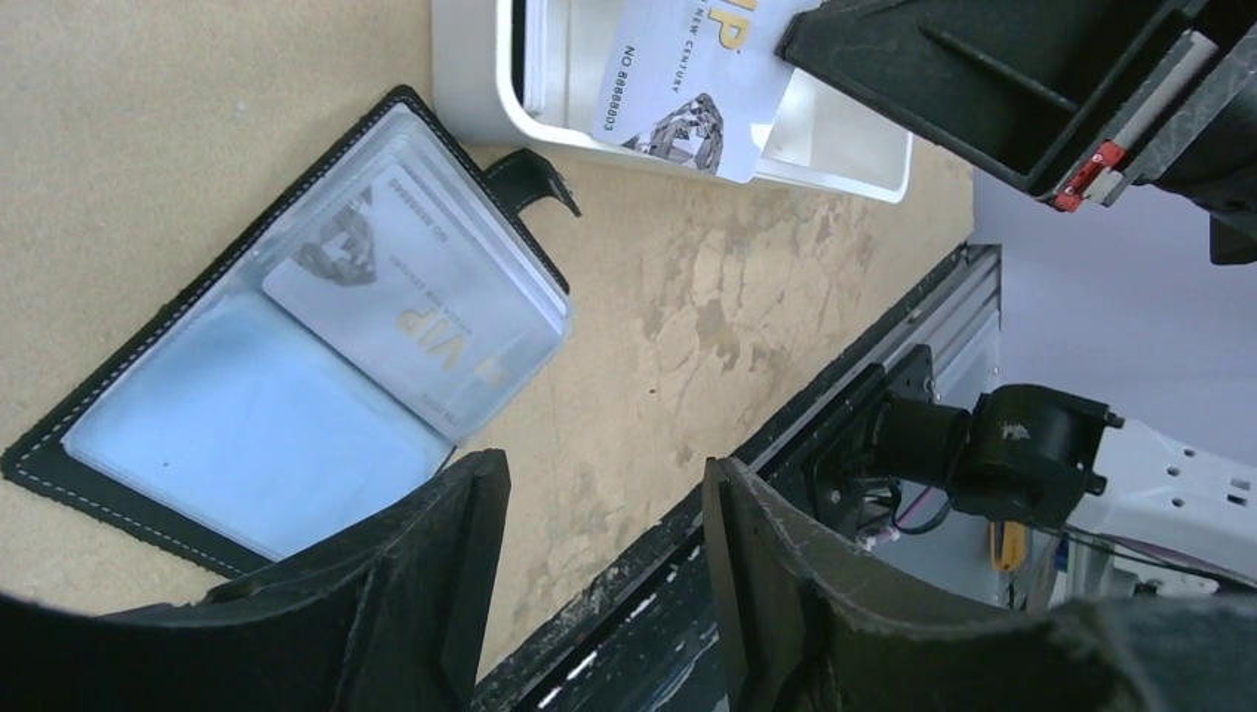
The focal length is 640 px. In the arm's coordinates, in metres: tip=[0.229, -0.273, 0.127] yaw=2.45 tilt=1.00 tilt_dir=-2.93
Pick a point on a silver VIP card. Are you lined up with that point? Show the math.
Silver VIP card: pixel (423, 318)
Going straight down, the gripper lands at: (414, 403)
Gap right in the image ≈ 0.001 m
Gap up in the image ≈ 0.029 m
Image right, in the arm's axes = (cos(yaw), sin(yaw)) = (cos(2.45), sin(2.45)) = (-0.770, 0.638)
Image up, in the arm's axes = (-sin(yaw), cos(yaw)) = (-0.638, -0.770)
Move = gap right × image right + gap up × image up = 0.001 × (-0.770, 0.638) + 0.029 × (-0.638, -0.770) = (-0.019, -0.022) m
New position = tip + move = (0.229, -0.273) + (-0.019, -0.022) = (0.210, -0.295) m
Length of the move = √((-0.019)² + (-0.022)²) = 0.029 m
Lined up (within 0.02 m)? 0.029 ≥ 0.02, so no
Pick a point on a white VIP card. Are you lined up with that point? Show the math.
White VIP card: pixel (690, 74)
Going straight down, the gripper lands at: (414, 403)
Gap right in the image ≈ 0.051 m
Gap up in the image ≈ 0.102 m
Image right, in the arm's axes = (cos(yaw), sin(yaw)) = (cos(2.45), sin(2.45)) = (-0.770, 0.638)
Image up, in the arm's axes = (-sin(yaw), cos(yaw)) = (-0.638, -0.770)
Move = gap right × image right + gap up × image up = 0.051 × (-0.770, 0.638) + 0.102 × (-0.638, -0.770) = (-0.104, -0.046) m
New position = tip + move = (0.229, -0.273) + (-0.104, -0.046) = (0.125, -0.319) m
Length of the move = √((-0.104)² + (-0.046)²) = 0.114 m
Lined up (within 0.02 m)? 0.114 ≥ 0.02, so no
